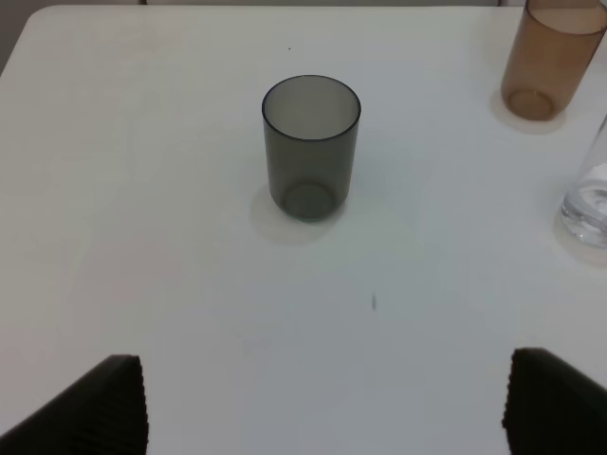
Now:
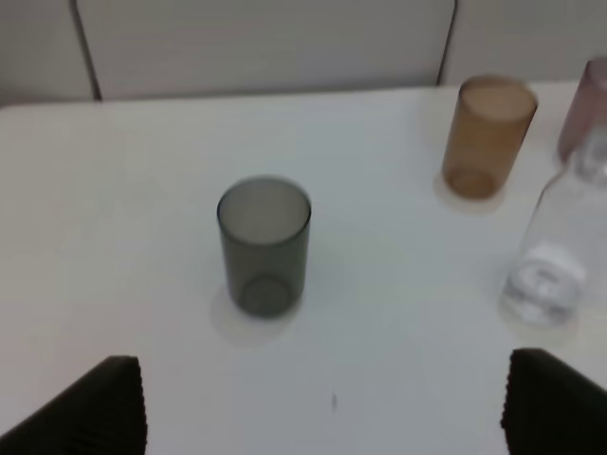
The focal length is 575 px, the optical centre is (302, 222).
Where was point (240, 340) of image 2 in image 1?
[279, 242]
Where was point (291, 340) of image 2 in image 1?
[331, 245]
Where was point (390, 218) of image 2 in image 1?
[441, 134]
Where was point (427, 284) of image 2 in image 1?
[476, 201]
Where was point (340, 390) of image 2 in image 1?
[379, 295]
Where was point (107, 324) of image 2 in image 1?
[148, 218]
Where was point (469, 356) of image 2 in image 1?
[516, 273]
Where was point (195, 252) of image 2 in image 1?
[238, 156]
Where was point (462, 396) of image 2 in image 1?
[506, 310]
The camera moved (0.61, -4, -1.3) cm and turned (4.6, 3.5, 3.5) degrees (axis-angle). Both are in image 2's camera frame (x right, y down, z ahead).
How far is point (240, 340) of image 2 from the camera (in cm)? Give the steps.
In image 1: (279, 242)
Lens distortion: small
Without the rotation = (279, 242) rotated by (-4.6, -3.5, -3.5) degrees = (246, 291)
Parallax in y = 291 − 340 = -49 px
Pixels from centre = 291 − 222 = 69 px
Depth = (focal length × move down − pixels from centre × move ahead) / parallax = (575 × (-4) − 69 × (-1.3)) / (-49) = (-2300 − (-89.7)) / (-49) = -2210.3 / (-49) = 45.1 cm
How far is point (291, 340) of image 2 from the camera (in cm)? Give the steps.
In image 1: (331, 245)
Lens distortion: small
Without the rotation = (331, 245) rotated by (-4.6, -3.5, -3.5) degrees = (299, 291)
Parallax in y = 291 − 340 = -49 px
Pixels from centre = 291 − 222 = 69 px
Depth = (focal length × move down − pixels from centre × move ahead) / parallax = (575 × (-4) − 69 × (-1.3)) / (-49) = (-2300 − (-89.7)) / (-49) = -2210.3 / (-49) = 45.1 cm
